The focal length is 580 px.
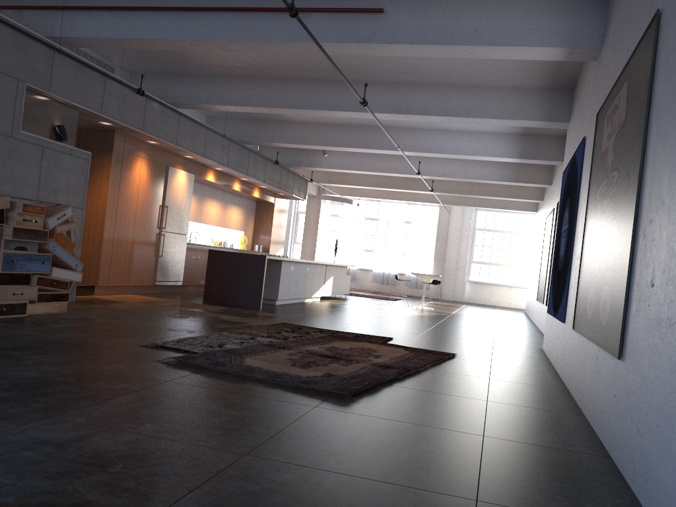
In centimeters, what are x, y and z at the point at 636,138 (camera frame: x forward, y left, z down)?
(373, -175, -82)

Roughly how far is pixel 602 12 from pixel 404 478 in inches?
212

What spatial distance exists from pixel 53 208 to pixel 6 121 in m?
1.17

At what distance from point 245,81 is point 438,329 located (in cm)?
546

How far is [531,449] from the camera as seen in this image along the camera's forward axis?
3464mm

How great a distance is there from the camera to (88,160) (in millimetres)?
8314

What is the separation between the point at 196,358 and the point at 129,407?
155cm

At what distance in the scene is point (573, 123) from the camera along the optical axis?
8245mm

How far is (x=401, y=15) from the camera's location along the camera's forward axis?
6512mm

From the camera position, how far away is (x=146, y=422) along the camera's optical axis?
10.3ft

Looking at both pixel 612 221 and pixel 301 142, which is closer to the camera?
pixel 612 221

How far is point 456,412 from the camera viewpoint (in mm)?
4194

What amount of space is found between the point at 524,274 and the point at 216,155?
581 inches

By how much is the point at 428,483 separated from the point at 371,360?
3.23 m

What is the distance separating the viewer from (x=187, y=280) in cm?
1224

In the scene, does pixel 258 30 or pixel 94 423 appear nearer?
pixel 94 423

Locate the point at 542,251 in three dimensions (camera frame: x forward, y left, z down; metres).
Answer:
(14.94, -4.59, -0.37)

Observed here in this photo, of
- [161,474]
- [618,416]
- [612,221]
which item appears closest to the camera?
[161,474]

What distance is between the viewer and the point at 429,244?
2354cm

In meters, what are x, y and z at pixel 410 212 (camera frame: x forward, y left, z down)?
(23.90, -1.96, -2.18)

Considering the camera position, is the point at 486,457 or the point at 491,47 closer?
the point at 486,457

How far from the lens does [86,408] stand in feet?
10.8

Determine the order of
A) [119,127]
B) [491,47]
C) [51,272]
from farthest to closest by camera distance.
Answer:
[119,127], [51,272], [491,47]
